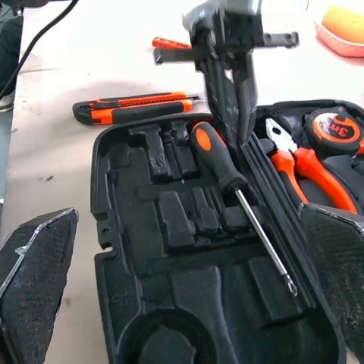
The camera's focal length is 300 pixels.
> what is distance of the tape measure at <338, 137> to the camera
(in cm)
~29.8 cm
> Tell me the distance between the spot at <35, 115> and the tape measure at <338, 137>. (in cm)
~33.3 cm
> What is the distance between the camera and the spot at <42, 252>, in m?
~0.073 m
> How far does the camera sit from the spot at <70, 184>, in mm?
~284 mm
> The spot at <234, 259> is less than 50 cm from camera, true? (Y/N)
Y
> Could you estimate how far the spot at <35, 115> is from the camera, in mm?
~350 mm
